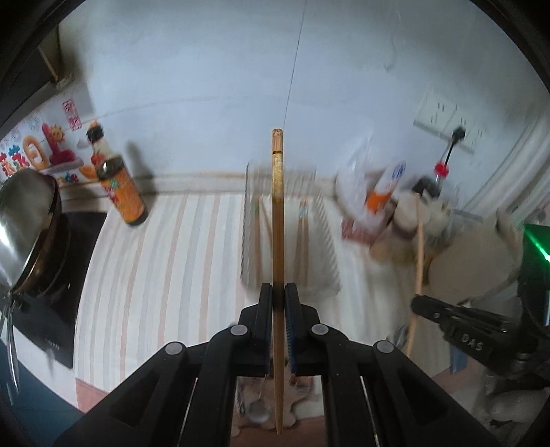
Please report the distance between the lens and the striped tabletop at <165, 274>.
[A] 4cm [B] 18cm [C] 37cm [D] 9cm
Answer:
C
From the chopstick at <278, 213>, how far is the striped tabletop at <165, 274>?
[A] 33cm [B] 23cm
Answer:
A
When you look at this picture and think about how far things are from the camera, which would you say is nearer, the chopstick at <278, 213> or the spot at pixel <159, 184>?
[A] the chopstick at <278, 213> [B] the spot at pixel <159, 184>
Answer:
A
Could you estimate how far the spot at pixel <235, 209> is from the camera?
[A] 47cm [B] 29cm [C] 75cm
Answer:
A
